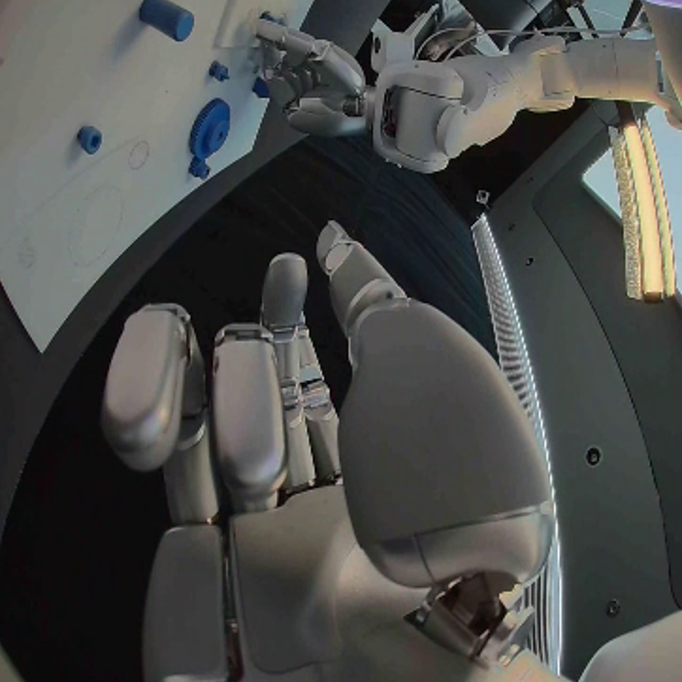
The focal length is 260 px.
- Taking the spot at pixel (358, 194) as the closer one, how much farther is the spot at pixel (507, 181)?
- 82.2 cm
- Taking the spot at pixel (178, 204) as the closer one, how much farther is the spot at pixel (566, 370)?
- 83.6 cm
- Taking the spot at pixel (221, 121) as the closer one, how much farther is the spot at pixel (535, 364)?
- 111.4 cm
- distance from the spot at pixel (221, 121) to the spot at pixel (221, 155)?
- 8.9 cm
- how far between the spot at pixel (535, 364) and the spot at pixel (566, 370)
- 22.6 cm
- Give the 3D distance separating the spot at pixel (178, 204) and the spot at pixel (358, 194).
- 134.5 cm
